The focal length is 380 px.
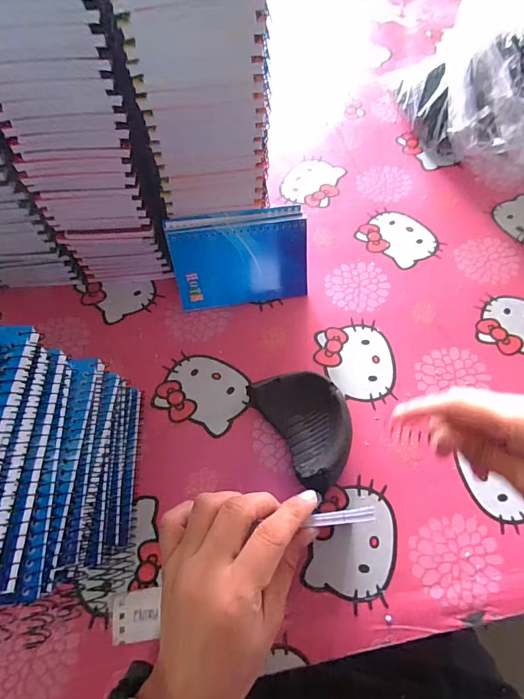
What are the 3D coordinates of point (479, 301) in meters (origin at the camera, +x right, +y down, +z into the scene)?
(0.224, -0.049, 0.390)

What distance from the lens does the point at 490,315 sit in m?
0.383

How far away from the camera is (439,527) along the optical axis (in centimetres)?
30.2

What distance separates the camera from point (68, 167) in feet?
0.992

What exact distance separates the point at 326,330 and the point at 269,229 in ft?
0.371

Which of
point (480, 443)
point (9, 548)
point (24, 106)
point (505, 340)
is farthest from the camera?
point (505, 340)

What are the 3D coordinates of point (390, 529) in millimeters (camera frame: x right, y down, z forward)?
(102, 143, 301)

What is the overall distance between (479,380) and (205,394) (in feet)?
0.840

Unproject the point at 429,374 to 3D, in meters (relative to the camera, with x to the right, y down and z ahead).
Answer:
(0.159, 0.023, 0.358)

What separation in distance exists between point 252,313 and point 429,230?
22.5 centimetres

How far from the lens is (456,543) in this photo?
0.971 ft

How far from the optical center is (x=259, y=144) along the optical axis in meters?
0.305

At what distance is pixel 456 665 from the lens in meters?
0.335

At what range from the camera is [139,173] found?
31.2cm

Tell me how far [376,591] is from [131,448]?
0.224m

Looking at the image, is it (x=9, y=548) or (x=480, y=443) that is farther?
(x=480, y=443)

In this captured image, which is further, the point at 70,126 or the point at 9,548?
the point at 70,126

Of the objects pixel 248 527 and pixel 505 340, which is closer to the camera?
pixel 248 527

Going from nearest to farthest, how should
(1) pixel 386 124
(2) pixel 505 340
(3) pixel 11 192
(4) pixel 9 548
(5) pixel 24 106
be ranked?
(4) pixel 9 548
(5) pixel 24 106
(3) pixel 11 192
(2) pixel 505 340
(1) pixel 386 124

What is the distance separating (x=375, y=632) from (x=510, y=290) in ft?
1.114

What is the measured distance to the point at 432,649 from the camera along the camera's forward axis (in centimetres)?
34.0

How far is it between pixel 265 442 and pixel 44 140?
296 millimetres

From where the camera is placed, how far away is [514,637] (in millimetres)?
950
